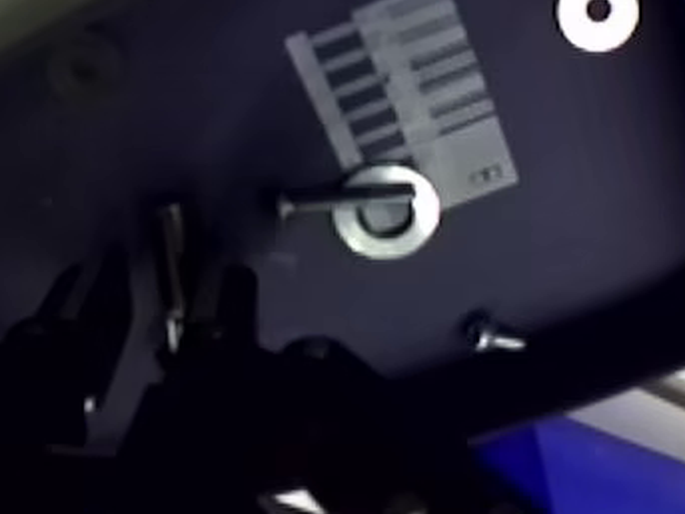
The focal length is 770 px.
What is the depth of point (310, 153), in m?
0.170
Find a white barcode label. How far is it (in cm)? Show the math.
Position in the image: (388, 67)
Edge pixels: (327, 139), (481, 77)
Size in the image = √((481 − 327)² + (139 − 77)²) = 166 px
Real size ≈ 3.6 cm
Distance from the camera = focal length × real size / size in the image = 770 × 3.6 / 166 = 16.7 cm
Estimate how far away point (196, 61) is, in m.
0.161
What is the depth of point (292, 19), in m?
0.156
